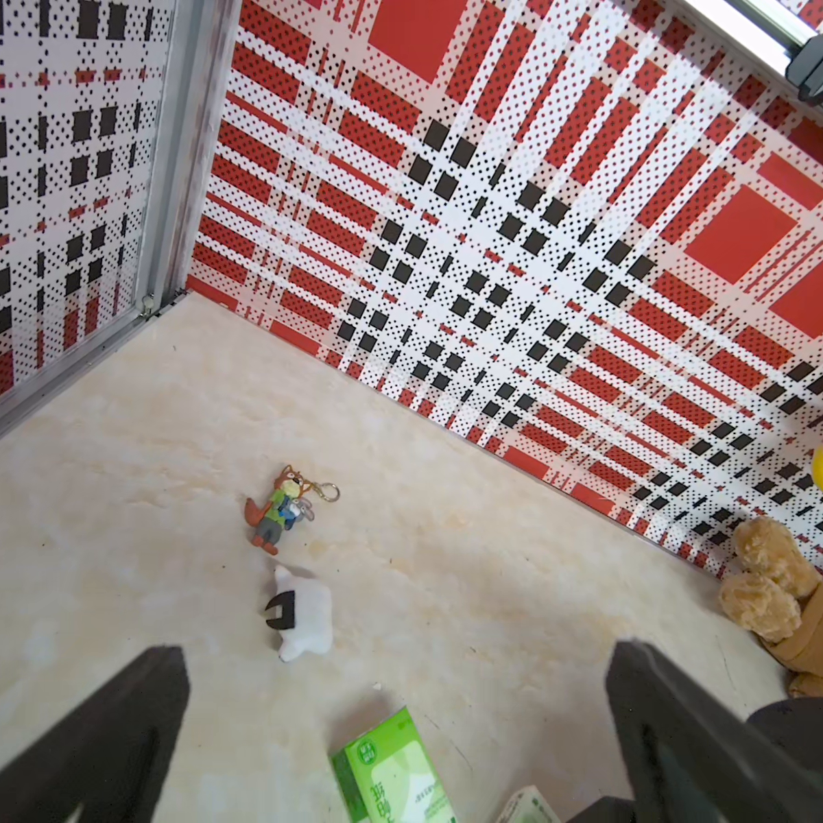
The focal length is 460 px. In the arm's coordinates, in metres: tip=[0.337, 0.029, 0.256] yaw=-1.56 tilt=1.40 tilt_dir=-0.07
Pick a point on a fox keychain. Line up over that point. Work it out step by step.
Fox keychain: pixel (272, 518)
Spot straight below the gripper: below the image
Error right in the image ≈ 0.001 m
Error up in the image ≈ 0.202 m
Image right, in the arm's axes = (cos(yaw), sin(yaw)) = (cos(-1.56), sin(-1.56)) = (0.011, -1.000)
Image up, in the arm's axes = (-sin(yaw), cos(yaw)) = (1.000, 0.011)
Move = error right × image right + error up × image up = 0.001 × (0.011, -1.000) + 0.202 × (1.000, 0.011) = (0.202, 0.001) m
Goal = tip + move = (0.337, 0.029) + (0.202, 0.001) = (0.539, 0.030) m
Length of the move = √(0.202² + 0.001²) = 0.202 m
Lined up already (within 0.02 m)? 0.202 ≥ 0.02, so no
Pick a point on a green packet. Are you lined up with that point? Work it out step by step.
Green packet: pixel (386, 776)
Spot straight below the gripper: below the image
Error right in the image ≈ 0.104 m
Error up in the image ≈ 0.050 m
Image right, in the arm's axes = (cos(yaw), sin(yaw)) = (cos(-1.56), sin(-1.56)) = (0.011, -1.000)
Image up, in the arm's axes = (-sin(yaw), cos(yaw)) = (1.000, 0.011)
Move = error right × image right + error up × image up = 0.104 × (0.011, -1.000) + 0.050 × (1.000, 0.011) = (0.051, -0.103) m
Goal = tip + move = (0.337, 0.029) + (0.051, -0.103) = (0.388, -0.074) m
Length of the move = √(0.051² + (-0.103)²) = 0.115 m
Lined up (within 0.02 m)? 0.115 ≥ 0.02, so no
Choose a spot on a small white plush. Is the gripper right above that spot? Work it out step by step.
Small white plush: pixel (304, 601)
Spot straight below the gripper: below the image
Error right in the image ≈ 0.036 m
Error up in the image ≈ 0.140 m
Image right, in the arm's axes = (cos(yaw), sin(yaw)) = (cos(-1.56), sin(-1.56)) = (0.011, -1.000)
Image up, in the arm's axes = (-sin(yaw), cos(yaw)) = (1.000, 0.011)
Move = error right × image right + error up × image up = 0.036 × (0.011, -1.000) + 0.140 × (1.000, 0.011) = (0.140, -0.034) m
Goal = tip + move = (0.337, 0.029) + (0.140, -0.034) = (0.477, -0.005) m
Length of the move = √(0.140² + (-0.034)²) = 0.144 m
Lined up (within 0.02 m)? 0.144 ≥ 0.02, so no
